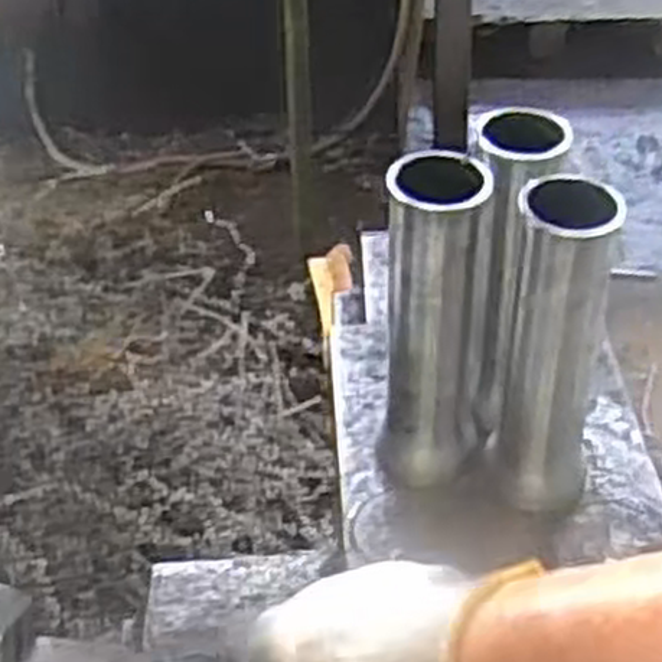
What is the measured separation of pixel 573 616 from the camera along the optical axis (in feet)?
1.166

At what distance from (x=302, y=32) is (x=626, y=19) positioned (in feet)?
3.389

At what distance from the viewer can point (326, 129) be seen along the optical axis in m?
2.375

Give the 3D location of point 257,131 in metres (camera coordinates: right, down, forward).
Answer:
(-0.150, -0.410, 2.369)

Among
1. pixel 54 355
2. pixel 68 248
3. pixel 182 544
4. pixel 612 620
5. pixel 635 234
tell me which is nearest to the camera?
pixel 612 620

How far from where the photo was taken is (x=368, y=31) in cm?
223.2

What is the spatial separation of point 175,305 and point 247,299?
123mm

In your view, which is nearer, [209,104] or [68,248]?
[68,248]

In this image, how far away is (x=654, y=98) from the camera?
2535mm

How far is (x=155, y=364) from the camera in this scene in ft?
5.778

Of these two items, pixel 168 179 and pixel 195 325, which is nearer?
pixel 195 325

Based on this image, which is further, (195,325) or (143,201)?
(143,201)

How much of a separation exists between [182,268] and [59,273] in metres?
0.207

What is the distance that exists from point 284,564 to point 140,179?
169.3cm

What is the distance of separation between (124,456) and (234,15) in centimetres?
101.6

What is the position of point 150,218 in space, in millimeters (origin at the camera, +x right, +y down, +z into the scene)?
(-330, -208, 2145)

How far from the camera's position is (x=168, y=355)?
179.2cm

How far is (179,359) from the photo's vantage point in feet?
5.910

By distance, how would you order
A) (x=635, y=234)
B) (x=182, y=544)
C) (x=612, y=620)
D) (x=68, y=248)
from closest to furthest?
(x=612, y=620) → (x=182, y=544) → (x=68, y=248) → (x=635, y=234)

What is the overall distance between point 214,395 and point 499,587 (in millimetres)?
1344

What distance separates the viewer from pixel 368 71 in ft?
7.462

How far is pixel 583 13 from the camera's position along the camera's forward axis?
254.7 centimetres

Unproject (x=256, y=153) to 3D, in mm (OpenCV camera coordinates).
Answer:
(-152, -364, 2366)
